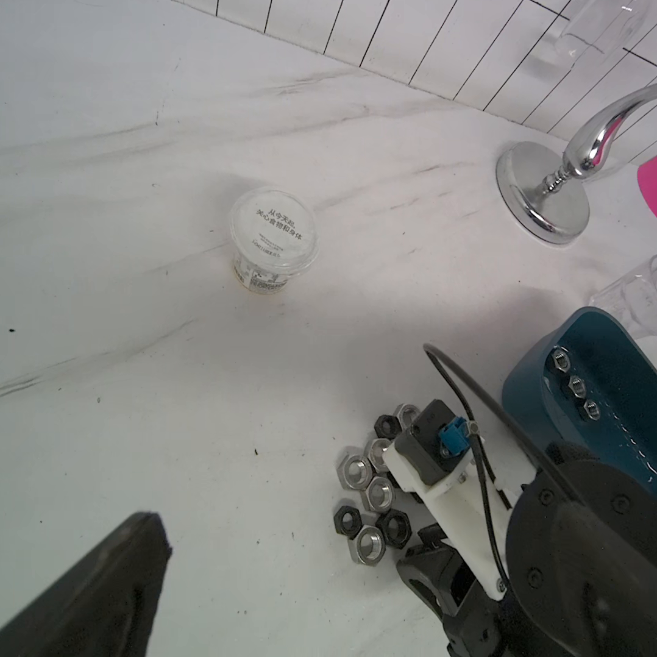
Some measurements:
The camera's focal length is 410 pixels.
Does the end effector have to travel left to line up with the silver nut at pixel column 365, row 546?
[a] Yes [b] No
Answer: [b]
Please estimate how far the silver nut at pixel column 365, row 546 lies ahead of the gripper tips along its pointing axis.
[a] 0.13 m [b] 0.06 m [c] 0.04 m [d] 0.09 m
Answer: [a]
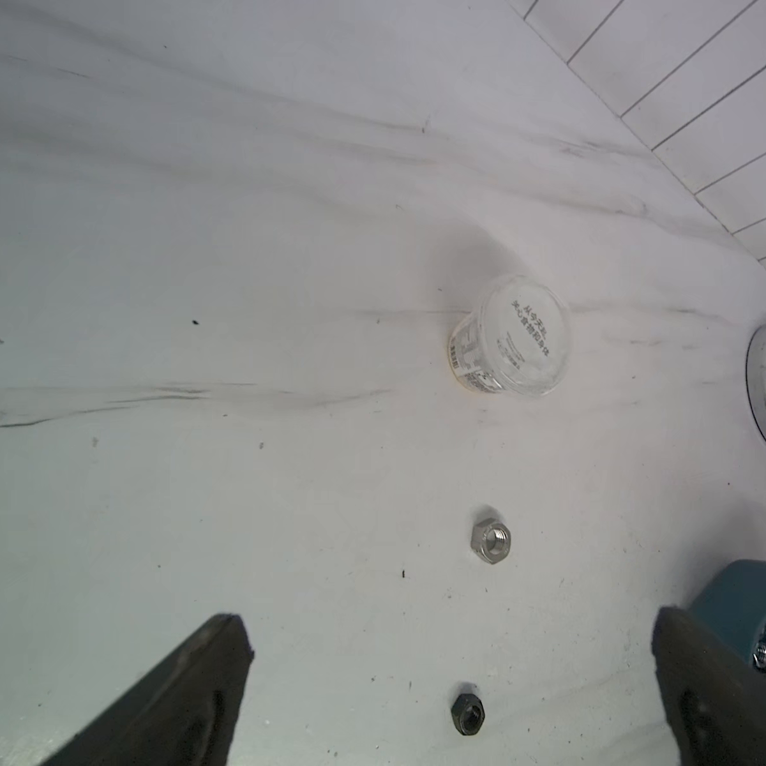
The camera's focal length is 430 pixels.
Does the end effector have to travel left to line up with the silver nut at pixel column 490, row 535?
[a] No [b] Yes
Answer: [a]
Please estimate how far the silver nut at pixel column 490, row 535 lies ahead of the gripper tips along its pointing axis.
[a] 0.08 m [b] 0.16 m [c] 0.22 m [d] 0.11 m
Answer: [b]
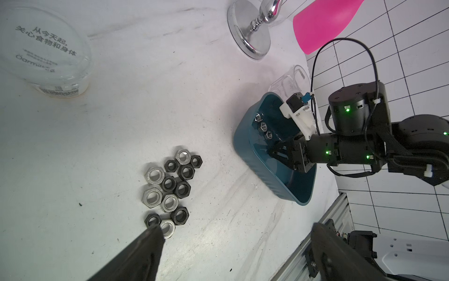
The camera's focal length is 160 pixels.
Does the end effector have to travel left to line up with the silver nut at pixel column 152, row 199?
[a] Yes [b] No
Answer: [a]
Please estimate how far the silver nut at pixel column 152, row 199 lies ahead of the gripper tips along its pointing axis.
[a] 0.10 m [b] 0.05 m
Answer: [a]
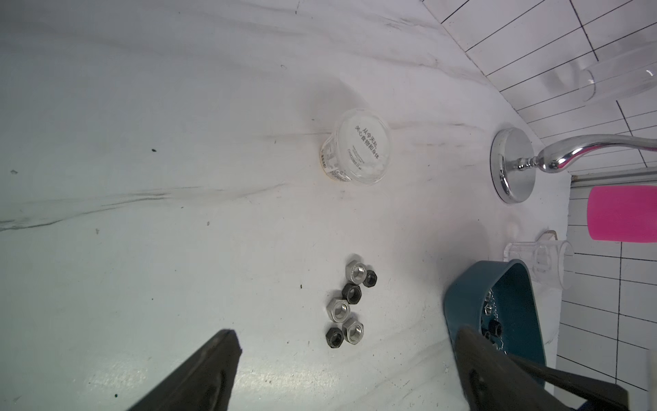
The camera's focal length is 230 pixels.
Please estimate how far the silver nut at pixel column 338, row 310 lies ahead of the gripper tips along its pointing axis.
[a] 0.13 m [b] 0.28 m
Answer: [a]
